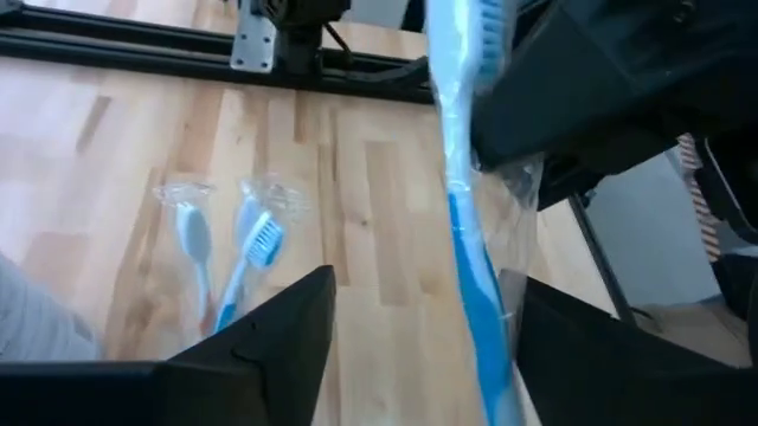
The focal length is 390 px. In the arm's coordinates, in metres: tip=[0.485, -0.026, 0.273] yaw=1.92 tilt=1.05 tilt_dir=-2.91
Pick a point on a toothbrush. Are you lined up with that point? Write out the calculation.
Toothbrush: at (469, 24)
Where the gripper would land if lowered straight down: (417, 283)
Offset right in the image ≈ -0.003 m
Offset up in the image ≈ 0.032 m
Image right, in the arm's axes = (cos(yaw), sin(yaw)) = (cos(1.92), sin(1.92)) = (-0.342, 0.940)
Image up, in the arm's axes = (-sin(yaw), cos(yaw)) = (-0.940, -0.342)
Move = offset right · image right + offset up · image up = -0.003 · (-0.342, 0.940) + 0.032 · (-0.940, -0.342) = (-0.029, -0.014) m
Target = tip + move = (0.485, -0.026) + (-0.029, -0.014) = (0.456, -0.040) m
Distance to move = √((-0.029)² + (-0.014)²) = 0.032 m
Lined up (within 0.02 m)? 0.032 ≥ 0.02, so no
